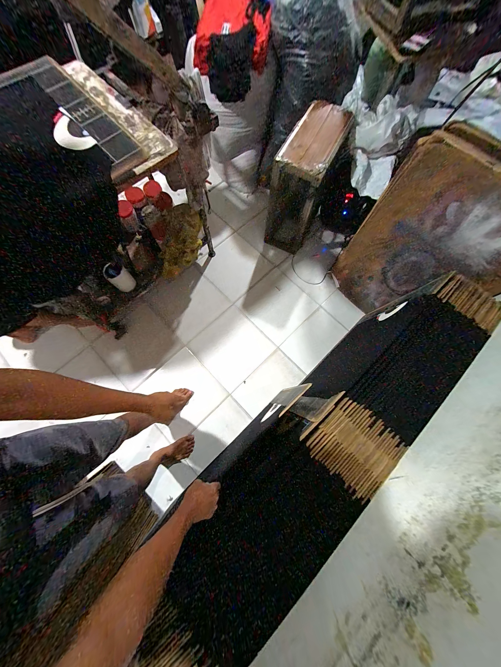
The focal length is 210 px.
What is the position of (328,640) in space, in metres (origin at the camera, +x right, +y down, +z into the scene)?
(0.153, 0.606, 0.418)

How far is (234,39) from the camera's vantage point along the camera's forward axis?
3.611 feet

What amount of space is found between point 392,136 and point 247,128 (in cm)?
82.2

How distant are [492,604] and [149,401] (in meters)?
0.67

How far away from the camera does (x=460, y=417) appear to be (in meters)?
0.60

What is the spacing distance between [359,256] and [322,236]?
1.496ft

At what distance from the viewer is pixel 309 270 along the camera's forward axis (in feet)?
4.86

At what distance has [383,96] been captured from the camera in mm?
1143

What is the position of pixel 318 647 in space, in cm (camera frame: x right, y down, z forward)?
(13.4, 62.3, 42.0)

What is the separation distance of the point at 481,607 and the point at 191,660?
0.64 meters

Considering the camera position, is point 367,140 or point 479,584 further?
point 367,140

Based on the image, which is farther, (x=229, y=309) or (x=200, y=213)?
(x=229, y=309)

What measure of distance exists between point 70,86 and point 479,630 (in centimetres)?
179.9

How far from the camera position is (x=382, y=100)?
1110 millimetres

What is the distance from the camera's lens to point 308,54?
1033 mm

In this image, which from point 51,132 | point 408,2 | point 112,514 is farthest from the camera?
point 408,2

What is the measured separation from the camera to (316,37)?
0.97 meters

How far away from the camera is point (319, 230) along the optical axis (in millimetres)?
1551

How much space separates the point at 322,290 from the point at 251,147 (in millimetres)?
1071

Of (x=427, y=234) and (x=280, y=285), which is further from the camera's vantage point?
(x=280, y=285)

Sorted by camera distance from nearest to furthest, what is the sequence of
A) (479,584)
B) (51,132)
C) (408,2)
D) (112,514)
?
(479,584)
(112,514)
(51,132)
(408,2)

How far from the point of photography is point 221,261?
1469 millimetres

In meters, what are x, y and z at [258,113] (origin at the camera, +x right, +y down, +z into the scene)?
(0.047, -1.311, 1.261)
